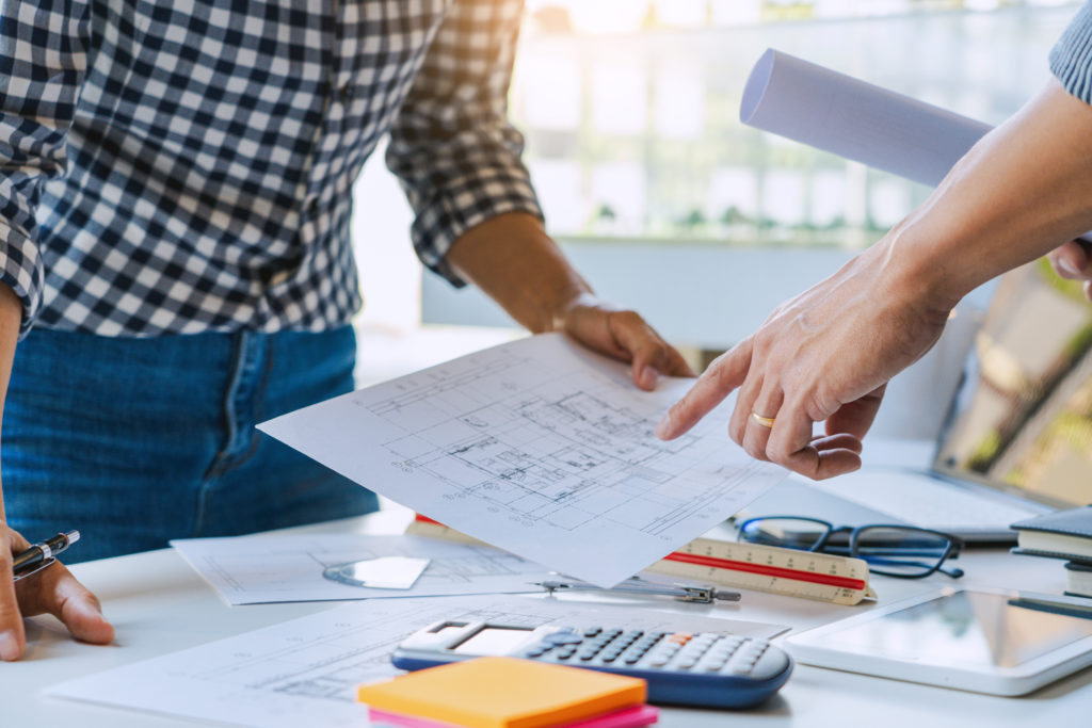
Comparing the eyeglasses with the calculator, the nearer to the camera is the calculator.
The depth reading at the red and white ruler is 1.018 metres.
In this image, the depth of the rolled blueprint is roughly 1.031 metres.
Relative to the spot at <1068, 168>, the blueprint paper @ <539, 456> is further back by 0.152 metres.
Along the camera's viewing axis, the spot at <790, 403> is 0.952 metres out.
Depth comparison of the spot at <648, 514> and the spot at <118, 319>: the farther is the spot at <118, 319>.
